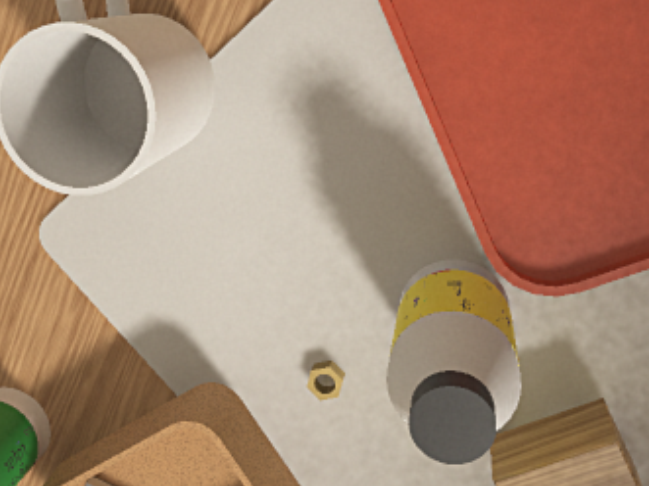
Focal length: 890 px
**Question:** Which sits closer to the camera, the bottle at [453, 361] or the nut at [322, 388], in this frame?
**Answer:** The bottle.

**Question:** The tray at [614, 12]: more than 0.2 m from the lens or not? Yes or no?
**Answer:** Yes.

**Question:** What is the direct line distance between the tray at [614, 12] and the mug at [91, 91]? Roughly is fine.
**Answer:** Approximately 0.23 m.

